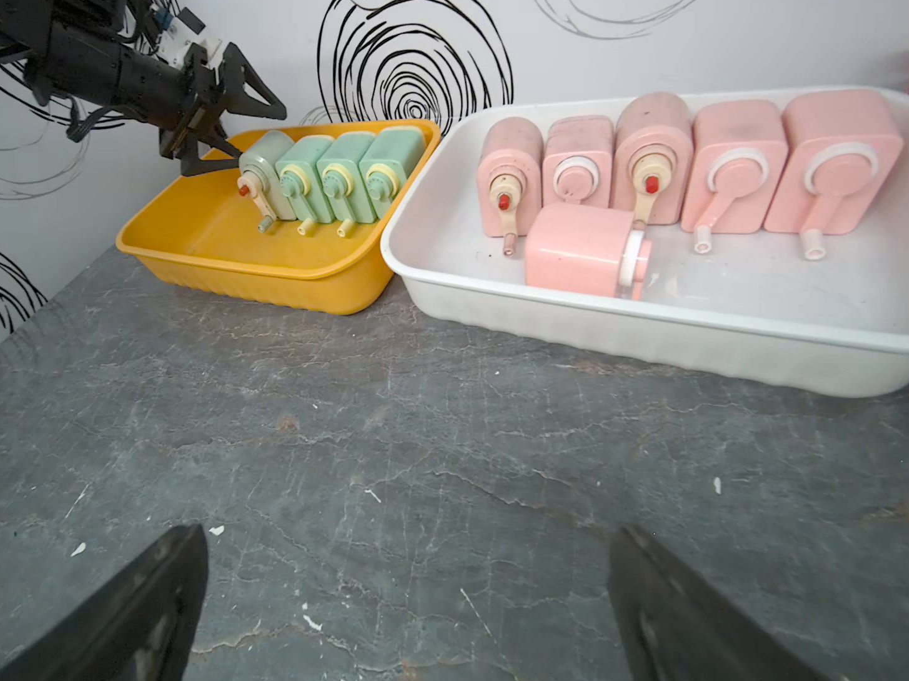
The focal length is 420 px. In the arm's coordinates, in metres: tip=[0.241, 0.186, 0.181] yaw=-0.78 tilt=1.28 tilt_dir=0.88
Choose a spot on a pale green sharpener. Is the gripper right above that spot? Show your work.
Pale green sharpener: pixel (395, 153)
Spot straight below the gripper: (504, 671)
Offset right in the image ≈ -0.040 m
Offset up in the image ≈ 0.372 m
Image right, in the arm's axes = (cos(yaw), sin(yaw)) = (cos(-0.78), sin(-0.78)) = (0.711, -0.703)
Image up, in the arm's axes = (-sin(yaw), cos(yaw)) = (0.703, 0.711)
Move = offset right × image right + offset up × image up = -0.040 × (0.711, -0.703) + 0.372 × (0.703, 0.711) = (0.233, 0.293) m
Goal = tip + move = (0.241, 0.186) + (0.233, 0.293) = (0.474, 0.479) m
Length of the move = √(0.233² + 0.293²) = 0.374 m
Lined up (within 0.02 m)? 0.374 ≥ 0.02, so no
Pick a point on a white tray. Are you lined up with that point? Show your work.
White tray: pixel (895, 280)
Spot straight below the gripper: (504, 671)
Offset right in the image ≈ 0.286 m
Offset up in the image ≈ 0.180 m
Image right, in the arm's axes = (cos(yaw), sin(yaw)) = (cos(-0.78), sin(-0.78)) = (0.711, -0.703)
Image up, in the arm's axes = (-sin(yaw), cos(yaw)) = (0.703, 0.711)
Move = offset right × image right + offset up × image up = 0.286 × (0.711, -0.703) + 0.180 × (0.703, 0.711) = (0.330, -0.073) m
Goal = tip + move = (0.241, 0.186) + (0.330, -0.073) = (0.571, 0.113) m
Length of the move = √(0.330² + (-0.073)²) = 0.338 m
Lined up (within 0.02 m)? 0.338 ≥ 0.02, so no
